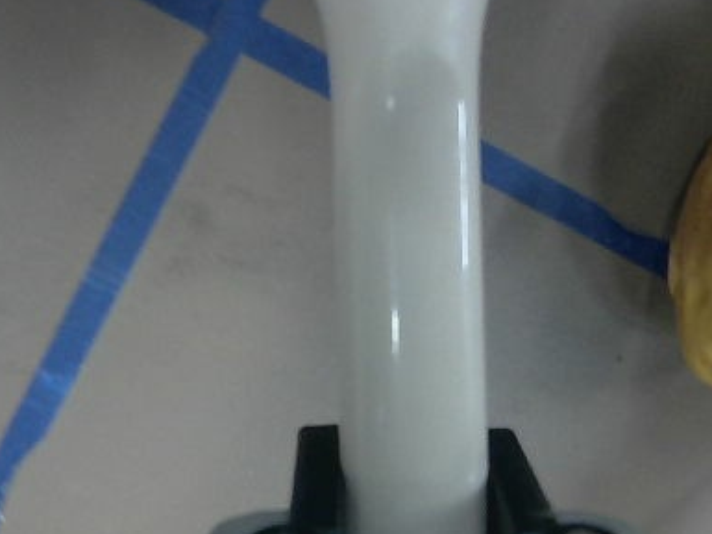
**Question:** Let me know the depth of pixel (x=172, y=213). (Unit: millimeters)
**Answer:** around 219 mm

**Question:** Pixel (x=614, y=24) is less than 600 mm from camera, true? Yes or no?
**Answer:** yes

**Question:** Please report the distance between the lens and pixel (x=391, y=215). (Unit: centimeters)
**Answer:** around 13.4 cm

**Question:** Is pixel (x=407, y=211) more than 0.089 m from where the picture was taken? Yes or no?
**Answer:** yes

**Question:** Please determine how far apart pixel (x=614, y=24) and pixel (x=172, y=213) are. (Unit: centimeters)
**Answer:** around 12.6 cm

